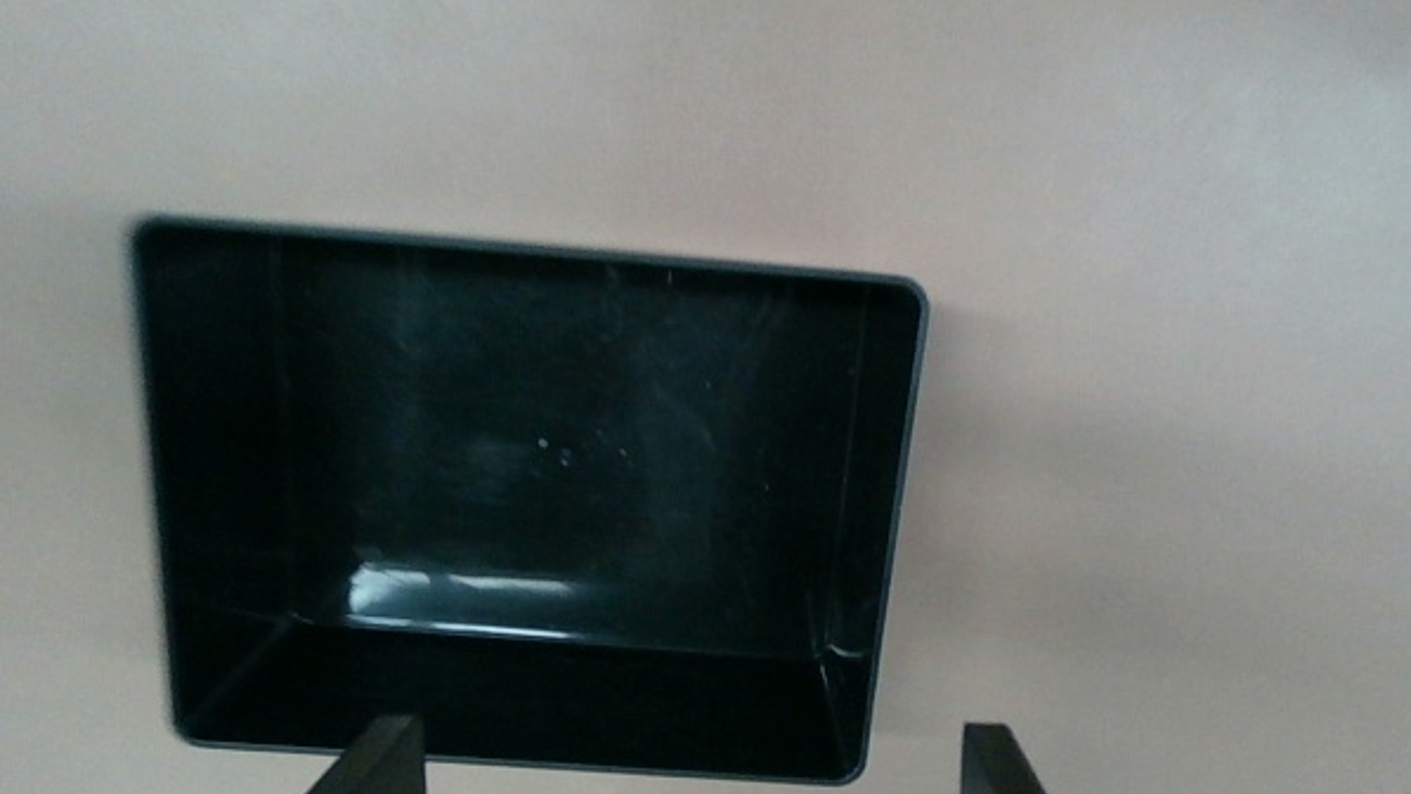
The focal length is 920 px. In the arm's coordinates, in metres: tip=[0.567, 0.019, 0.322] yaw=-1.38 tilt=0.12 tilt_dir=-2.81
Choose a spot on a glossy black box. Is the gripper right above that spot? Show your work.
Glossy black box: at (887, 504)
Going straight down, the gripper lands at: (724, 381)
Offset right in the image ≈ 0.074 m
Offset up in the image ≈ -0.040 m
Image right, in the arm's axes = (cos(yaw), sin(yaw)) = (cos(-1.38), sin(-1.38)) = (0.190, -0.982)
Image up, in the arm's axes = (-sin(yaw), cos(yaw)) = (0.982, 0.190)
Move = offset right × image right + offset up × image up = 0.074 × (0.190, -0.982) + (-0.040) × (0.982, 0.190) = (-0.025, -0.080) m
Goal = tip + move = (0.567, 0.019) + (-0.025, -0.080) = (0.542, -0.061) m
Distance to move = √((-0.025)² + (-0.080)²) = 0.084 m
Lined up (within 0.02 m)? 0.084 ≥ 0.02, so no
